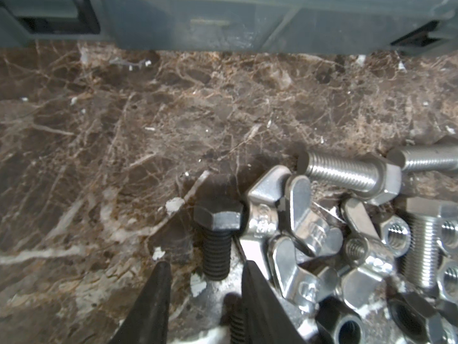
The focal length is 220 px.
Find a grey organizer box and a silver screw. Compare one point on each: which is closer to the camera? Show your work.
Grey organizer box: at (417, 7), depth ≈ 9.5 cm
Silver screw: at (370, 175), depth ≈ 11.7 cm
Compare the depths: 9.5 < 11.7
Answer: grey organizer box
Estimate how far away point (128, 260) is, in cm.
10.3
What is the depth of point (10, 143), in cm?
9.6
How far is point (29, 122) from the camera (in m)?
0.099
